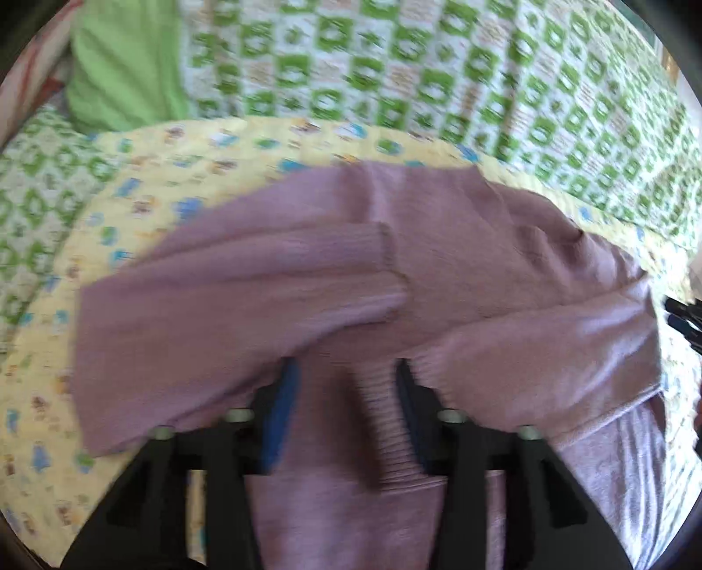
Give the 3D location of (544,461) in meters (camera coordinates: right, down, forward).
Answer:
(0.058, 0.048, 0.051)

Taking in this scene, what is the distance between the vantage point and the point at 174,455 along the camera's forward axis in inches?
2.25

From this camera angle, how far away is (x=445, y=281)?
190 mm

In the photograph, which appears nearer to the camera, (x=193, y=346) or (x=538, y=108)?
(x=193, y=346)

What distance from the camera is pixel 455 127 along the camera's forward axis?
262mm

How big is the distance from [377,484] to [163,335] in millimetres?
158

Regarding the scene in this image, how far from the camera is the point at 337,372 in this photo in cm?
15.7

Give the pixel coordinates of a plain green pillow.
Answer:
(123, 66)

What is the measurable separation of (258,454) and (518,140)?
393mm

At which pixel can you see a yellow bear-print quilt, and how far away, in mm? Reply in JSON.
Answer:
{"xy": [145, 176], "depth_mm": 223}

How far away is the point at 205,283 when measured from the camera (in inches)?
6.54

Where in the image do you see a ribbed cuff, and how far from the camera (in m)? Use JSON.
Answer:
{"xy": [386, 430], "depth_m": 0.130}

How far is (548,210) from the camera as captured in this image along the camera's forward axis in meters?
0.210

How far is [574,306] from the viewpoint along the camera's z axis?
0.609 ft

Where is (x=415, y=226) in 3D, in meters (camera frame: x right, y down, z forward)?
(0.055, -0.054, 0.203)

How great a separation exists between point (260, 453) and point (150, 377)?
11.1 centimetres

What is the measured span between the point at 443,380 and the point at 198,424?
15.0cm

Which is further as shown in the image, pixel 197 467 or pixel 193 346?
pixel 193 346

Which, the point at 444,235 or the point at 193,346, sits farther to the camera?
the point at 444,235

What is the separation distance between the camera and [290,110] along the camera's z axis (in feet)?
0.882
